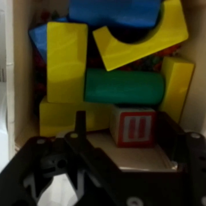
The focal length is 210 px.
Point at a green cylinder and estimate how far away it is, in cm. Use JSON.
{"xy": [124, 87], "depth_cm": 15.6}
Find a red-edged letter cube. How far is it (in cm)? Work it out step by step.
Pixel: (136, 128)
Opposite edges: (109, 126), (154, 128)
Apparent size = √((154 - 109)² + (128 - 126)²) = 45 px
Real size ≈ 3.4 cm
Depth = focal length · real size / apparent size = 210 · 3.4 / 45 = 15.9 cm
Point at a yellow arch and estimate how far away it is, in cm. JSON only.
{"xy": [134, 53], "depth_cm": 14.6}
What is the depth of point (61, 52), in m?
0.146
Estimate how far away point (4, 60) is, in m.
0.199
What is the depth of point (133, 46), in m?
0.145
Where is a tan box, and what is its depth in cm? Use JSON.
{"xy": [10, 94], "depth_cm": 13.1}
